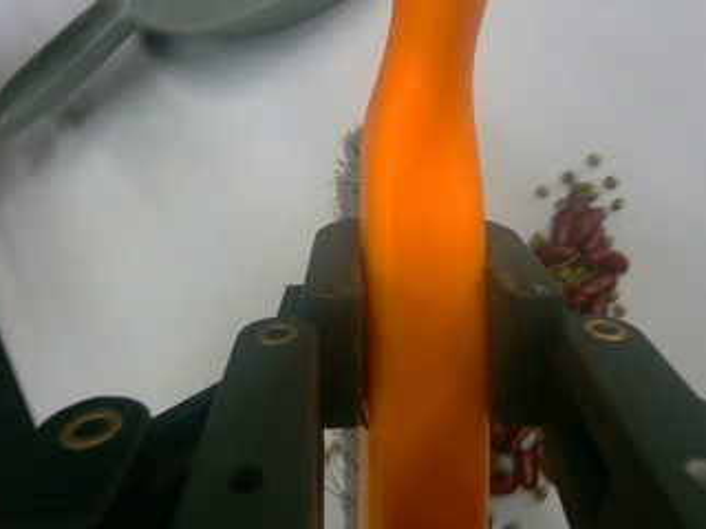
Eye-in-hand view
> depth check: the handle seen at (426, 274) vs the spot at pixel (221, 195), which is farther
The spot at pixel (221, 195)
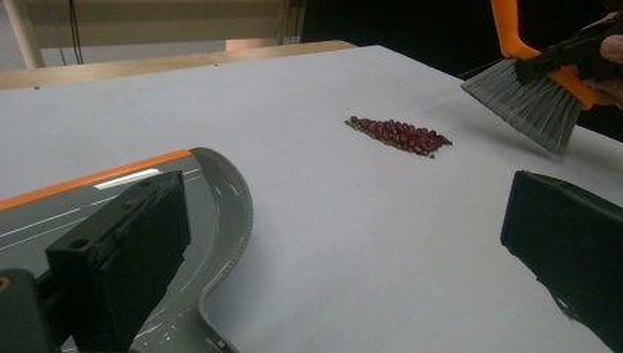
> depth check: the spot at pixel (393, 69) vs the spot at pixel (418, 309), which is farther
The spot at pixel (393, 69)
